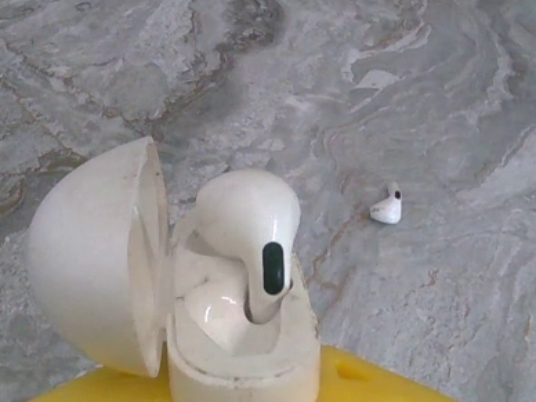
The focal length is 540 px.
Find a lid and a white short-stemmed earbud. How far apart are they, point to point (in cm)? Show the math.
Lid: pixel (98, 230), depth ≈ 6.6 cm
White short-stemmed earbud: pixel (246, 212), depth ≈ 7.9 cm
Gap in the image plane ≈ 1.8 cm
Depth gap = 7.9 − 6.6 = 1.3 cm
Straight-line distance = √(gap in the image plane² + depth gap²) = √(1.8² + 1.3²) = 2.2 cm
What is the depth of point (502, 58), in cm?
42.3
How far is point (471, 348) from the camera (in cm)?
24.5
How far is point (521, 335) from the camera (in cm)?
25.1
